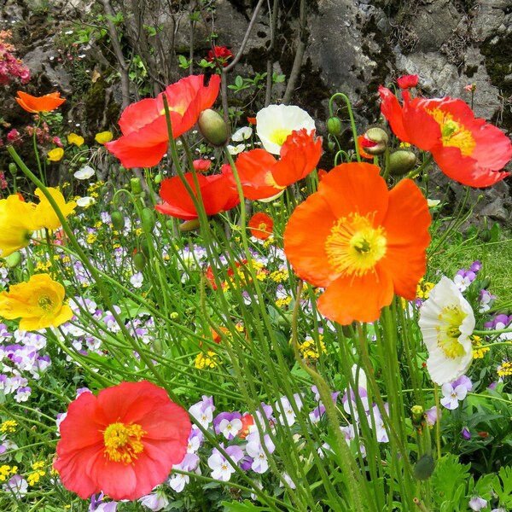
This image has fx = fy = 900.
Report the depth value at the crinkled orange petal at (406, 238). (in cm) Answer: approximately 49.0 cm
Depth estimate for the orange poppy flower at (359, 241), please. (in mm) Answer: approximately 504 mm
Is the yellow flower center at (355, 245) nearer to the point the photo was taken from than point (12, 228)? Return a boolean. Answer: true
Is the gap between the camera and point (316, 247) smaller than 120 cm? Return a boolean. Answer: true
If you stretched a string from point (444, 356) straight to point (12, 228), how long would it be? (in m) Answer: approximately 0.342 m
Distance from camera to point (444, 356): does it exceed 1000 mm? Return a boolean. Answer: false
